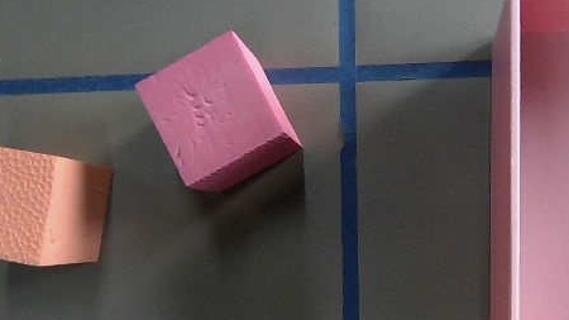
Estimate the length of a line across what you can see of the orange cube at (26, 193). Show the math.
Actual span ~ 5.9 cm
Edge pixels: (15, 262), (33, 152)
Apparent span = sqrt((33 - 15)**2 + (262 - 152)**2) = 111 px
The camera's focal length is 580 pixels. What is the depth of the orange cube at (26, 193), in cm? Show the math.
Distance = focal length * actual span / apparent span = 580 * 5.9 / 111 = 30.8 cm
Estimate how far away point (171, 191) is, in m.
0.367
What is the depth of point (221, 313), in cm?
36.6
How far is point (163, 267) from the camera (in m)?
0.368
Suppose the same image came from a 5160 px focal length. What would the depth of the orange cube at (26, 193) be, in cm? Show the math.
Distance = focal length * actual span / apparent span = 5160 * 5.9 / 111 = 274.3 cm
